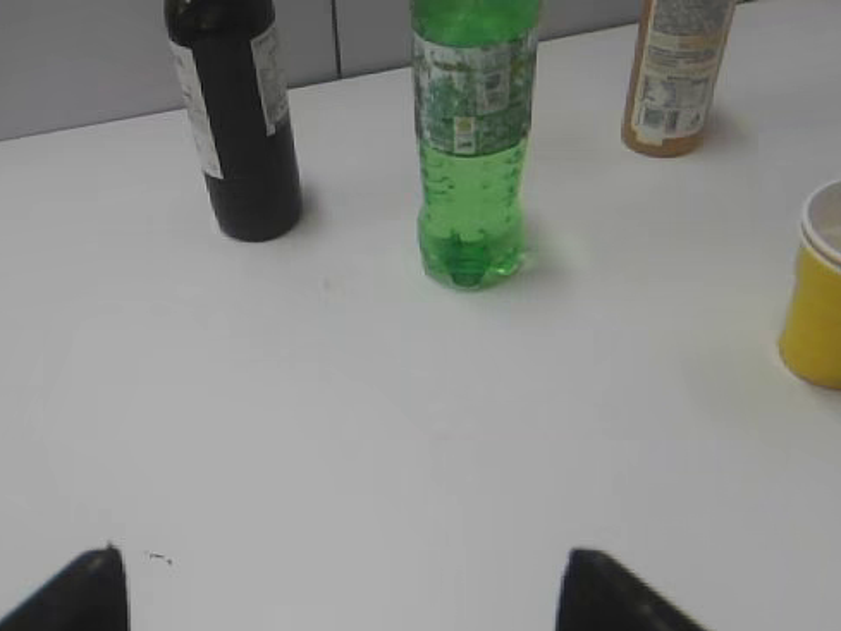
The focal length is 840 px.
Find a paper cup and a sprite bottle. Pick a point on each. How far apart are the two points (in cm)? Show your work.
Paper cup: pixel (824, 339), depth ≈ 39.3 cm
Sprite bottle: pixel (473, 43), depth ≈ 37.9 cm
Gap in the image plane ≈ 21.0 cm
Depth gap = 39.3 − 37.9 = 1.4 cm
Straight-line distance = √(gap in the image plane² + depth gap²) = √(21.0² + 1.4²) = 21.0 cm
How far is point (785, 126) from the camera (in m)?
0.567
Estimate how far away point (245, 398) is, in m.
0.458
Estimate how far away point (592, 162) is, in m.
0.565
